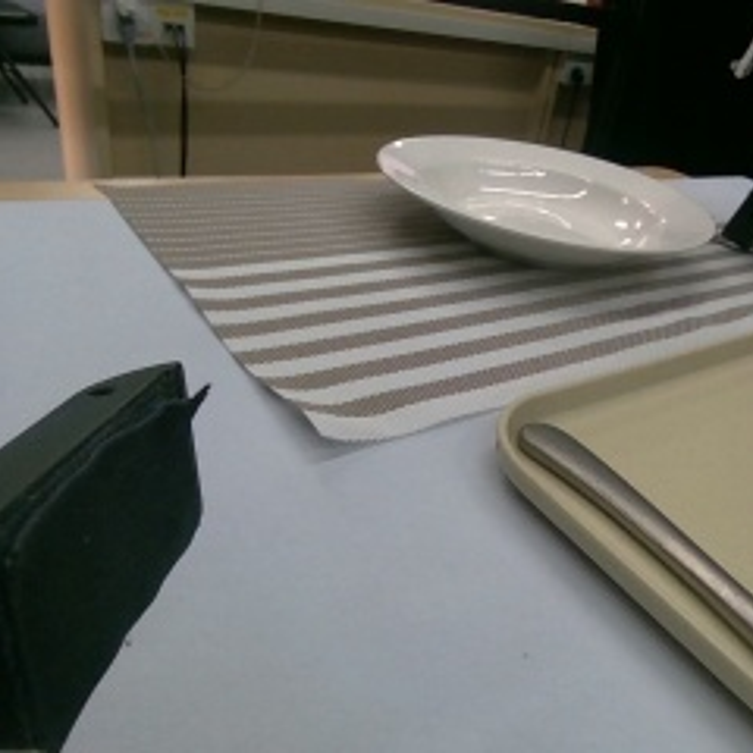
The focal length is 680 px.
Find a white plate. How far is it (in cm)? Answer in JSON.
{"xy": [563, 211], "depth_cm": 48.5}
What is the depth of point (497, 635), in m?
0.174
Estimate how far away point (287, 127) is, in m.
1.599
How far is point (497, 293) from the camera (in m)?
0.360
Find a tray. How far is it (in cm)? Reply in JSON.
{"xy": [732, 428], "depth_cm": 27.8}
